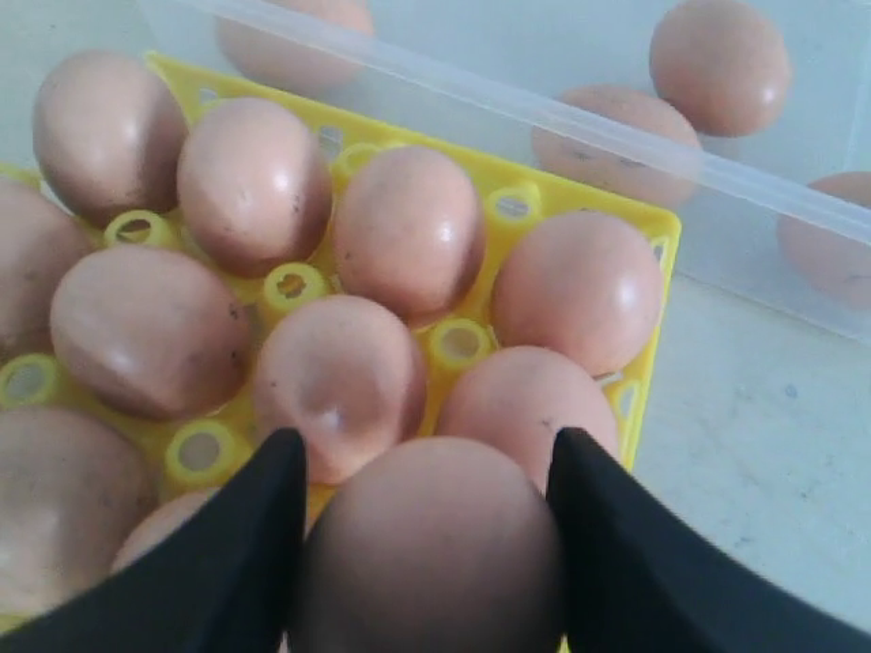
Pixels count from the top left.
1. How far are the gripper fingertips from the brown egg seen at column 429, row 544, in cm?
3.1
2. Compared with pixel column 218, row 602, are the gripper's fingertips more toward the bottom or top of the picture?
top
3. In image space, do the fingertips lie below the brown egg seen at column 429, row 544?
no
